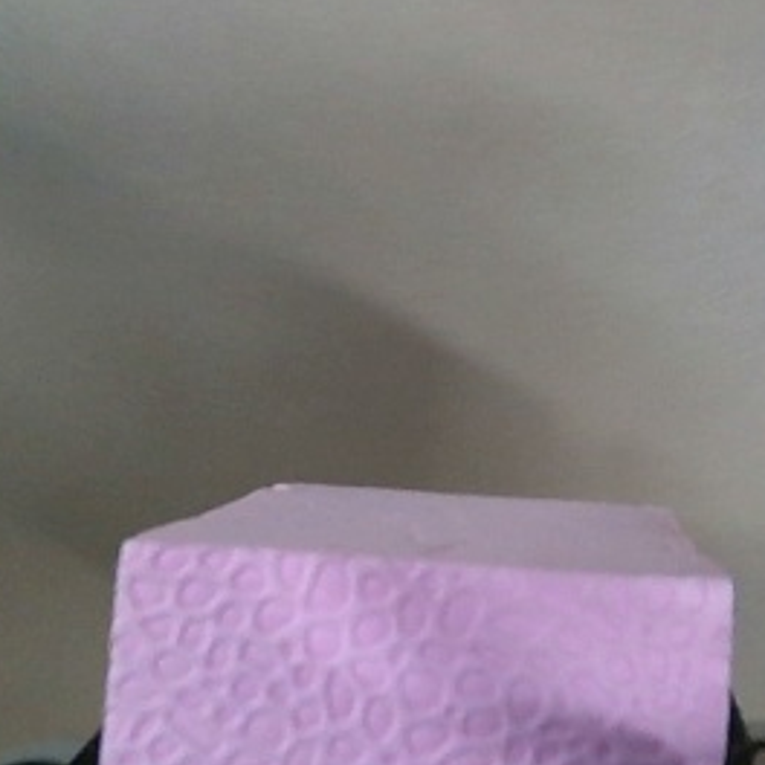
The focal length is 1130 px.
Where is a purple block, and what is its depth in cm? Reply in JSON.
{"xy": [407, 714], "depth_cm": 10.5}
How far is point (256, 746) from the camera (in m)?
0.105
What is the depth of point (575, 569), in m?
0.110
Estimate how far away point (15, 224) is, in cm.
24.7
